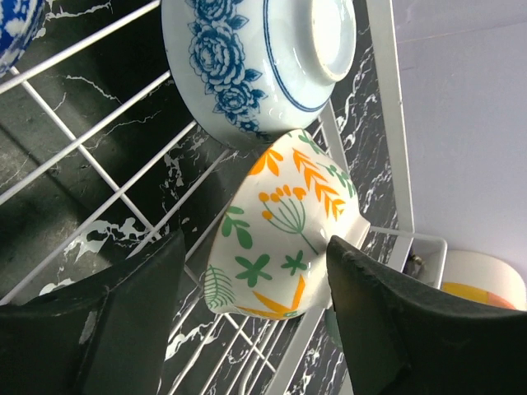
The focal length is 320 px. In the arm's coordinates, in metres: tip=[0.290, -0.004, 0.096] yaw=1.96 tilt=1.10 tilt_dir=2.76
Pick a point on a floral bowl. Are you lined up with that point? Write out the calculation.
Floral bowl: pixel (288, 206)
Spot straight below the gripper: (253, 240)
Error right in the image ≈ 0.008 m
Error up in the image ≈ 0.016 m
Image right, in the arm's axes = (cos(yaw), sin(yaw)) = (cos(1.96), sin(1.96)) = (-0.379, 0.925)
Image up, in the arm's axes = (-sin(yaw), cos(yaw)) = (-0.925, -0.379)
Move = error right × image right + error up × image up = 0.008 × (-0.379, 0.925) + 0.016 × (-0.925, -0.379) = (-0.018, 0.001) m
Target = tip + move = (0.290, -0.004) + (-0.018, 0.001) = (0.272, -0.003) m
Distance to move = √((-0.018)² + 0.001²) = 0.018 m
Lined up (within 0.02 m)? 0.018 < 0.02, so yes
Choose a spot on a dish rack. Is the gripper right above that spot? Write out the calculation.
Dish rack: pixel (386, 82)
Spot straight below the gripper: (253, 240)
Error right in the image ≈ 0.129 m
Error up in the image ≈ 0.086 m
Image right, in the arm's axes = (cos(yaw), sin(yaw)) = (cos(1.96), sin(1.96)) = (-0.379, 0.925)
Image up, in the arm's axes = (-sin(yaw), cos(yaw)) = (-0.925, -0.379)
Move = error right × image right + error up × image up = 0.129 × (-0.379, 0.925) + 0.086 × (-0.925, -0.379) = (-0.128, 0.087) m
Target = tip + move = (0.290, -0.004) + (-0.128, 0.087) = (0.162, 0.083) m
Distance to move = √((-0.128)² + 0.087²) = 0.155 m
Lined up (within 0.02 m)? 0.155 ≥ 0.02, so no
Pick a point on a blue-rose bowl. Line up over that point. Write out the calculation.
Blue-rose bowl: pixel (248, 67)
Spot straight below the gripper: (253, 240)
Error right in the image ≈ 0.001 m
Error up in the image ≈ 0.077 m
Image right, in the arm's axes = (cos(yaw), sin(yaw)) = (cos(1.96), sin(1.96)) = (-0.379, 0.925)
Image up, in the arm's axes = (-sin(yaw), cos(yaw)) = (-0.925, -0.379)
Move = error right × image right + error up × image up = 0.001 × (-0.379, 0.925) + 0.077 × (-0.925, -0.379) = (-0.072, -0.028) m
Target = tip + move = (0.290, -0.004) + (-0.072, -0.028) = (0.218, -0.032) m
Distance to move = √((-0.072)² + (-0.028)²) = 0.077 m
Lined up already (within 0.02 m)? 0.077 ≥ 0.02, so no
